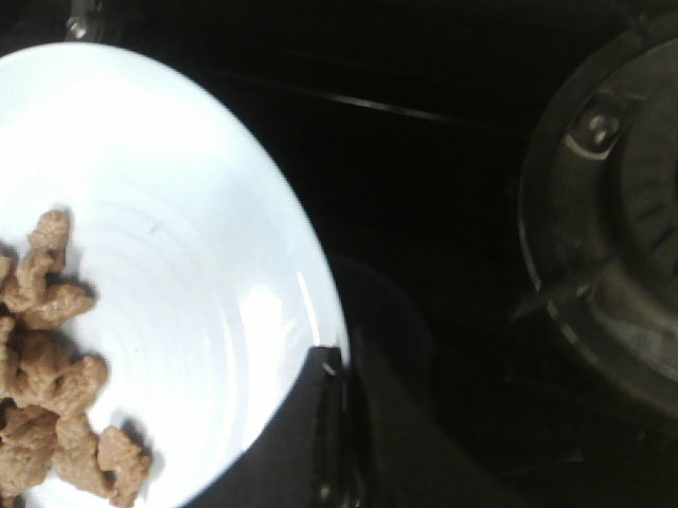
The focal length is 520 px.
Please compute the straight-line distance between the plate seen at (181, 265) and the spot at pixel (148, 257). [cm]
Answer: I'd say 1.1 centimeters.
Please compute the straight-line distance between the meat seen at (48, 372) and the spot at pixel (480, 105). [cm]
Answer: I'd say 21.5 centimeters.
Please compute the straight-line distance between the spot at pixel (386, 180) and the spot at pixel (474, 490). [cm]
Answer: I'd say 20.5 centimeters.
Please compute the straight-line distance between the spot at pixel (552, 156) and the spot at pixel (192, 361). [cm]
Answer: I'd say 17.7 centimeters.
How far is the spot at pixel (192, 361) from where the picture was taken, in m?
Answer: Around 0.147 meters.
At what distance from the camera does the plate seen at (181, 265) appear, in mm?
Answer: The camera is 147 millimeters from the plate seen at (181, 265).
